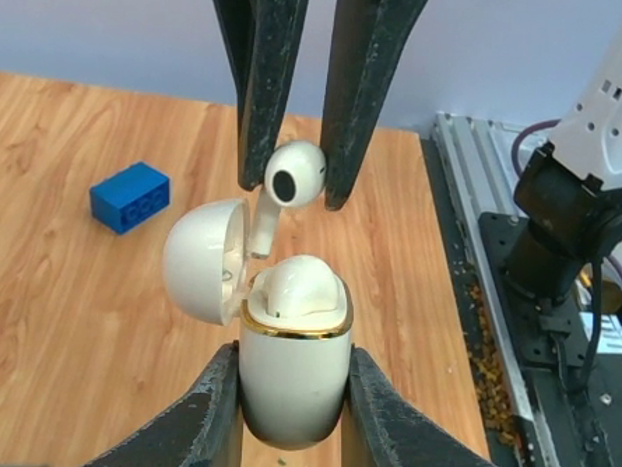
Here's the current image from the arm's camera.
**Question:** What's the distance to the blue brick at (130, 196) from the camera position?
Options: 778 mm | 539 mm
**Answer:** 539 mm

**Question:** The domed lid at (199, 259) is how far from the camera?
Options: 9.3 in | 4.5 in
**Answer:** 4.5 in

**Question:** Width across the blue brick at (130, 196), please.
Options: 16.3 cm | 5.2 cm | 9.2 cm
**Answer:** 5.2 cm

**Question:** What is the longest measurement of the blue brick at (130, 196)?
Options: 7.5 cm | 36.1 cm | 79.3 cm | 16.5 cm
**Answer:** 7.5 cm

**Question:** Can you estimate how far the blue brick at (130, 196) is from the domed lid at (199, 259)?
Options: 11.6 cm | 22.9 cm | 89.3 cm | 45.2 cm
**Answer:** 45.2 cm

